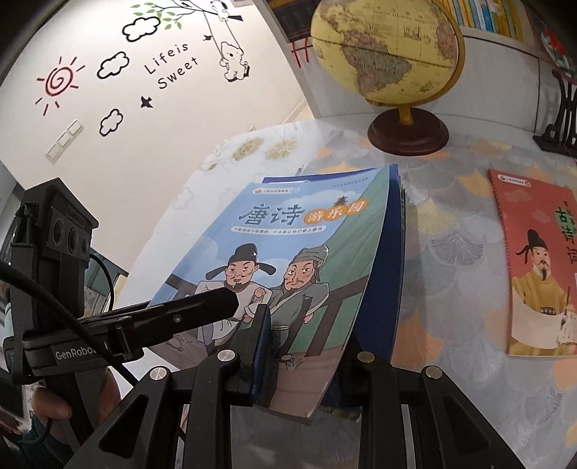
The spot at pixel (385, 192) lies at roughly 166 millimeters from the camera.
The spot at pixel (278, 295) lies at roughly 136 millimeters from the camera.
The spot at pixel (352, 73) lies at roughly 201 millimeters from the camera.
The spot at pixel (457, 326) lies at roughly 134 millimeters from the camera.
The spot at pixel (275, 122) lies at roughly 2031 millimeters from the camera.
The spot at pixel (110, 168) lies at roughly 921 millimeters from the camera.
